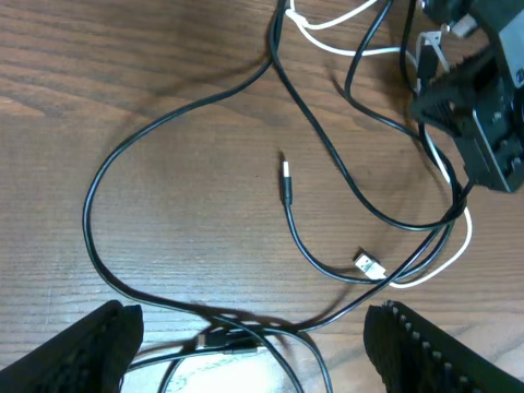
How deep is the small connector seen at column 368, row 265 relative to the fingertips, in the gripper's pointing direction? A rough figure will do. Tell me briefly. 18 cm forward.
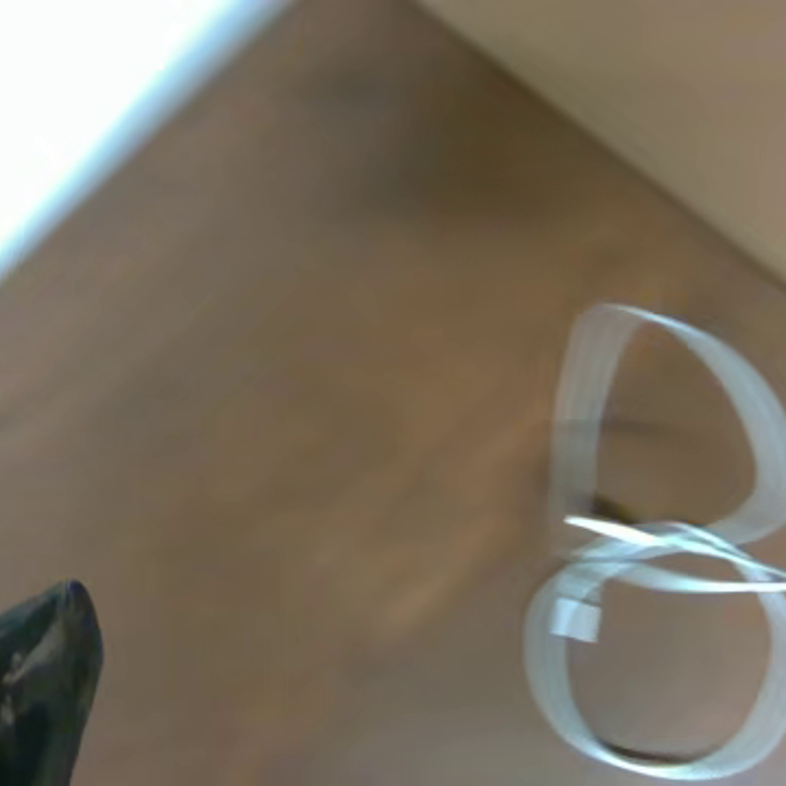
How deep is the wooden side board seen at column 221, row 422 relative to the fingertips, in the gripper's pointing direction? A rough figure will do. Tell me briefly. 29 cm forward.
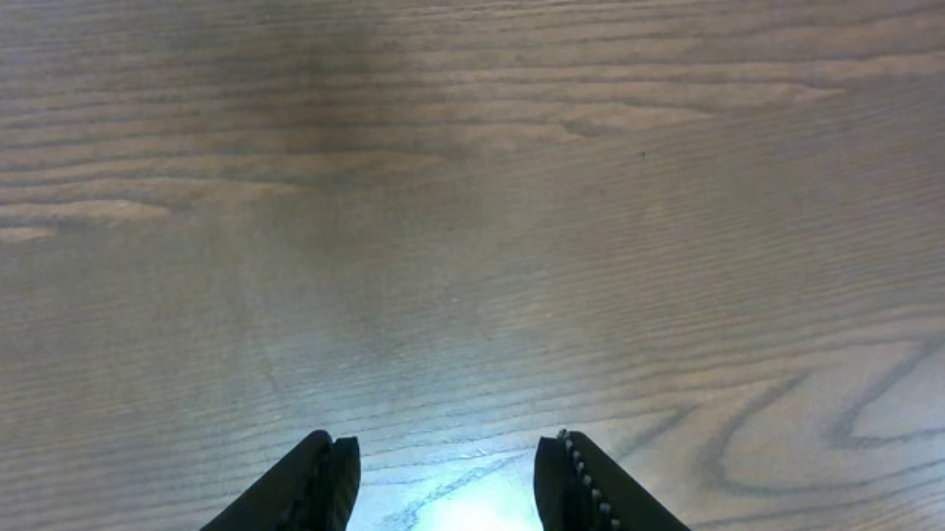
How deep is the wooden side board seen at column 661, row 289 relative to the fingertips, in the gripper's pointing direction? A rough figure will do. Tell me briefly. 22 cm forward.
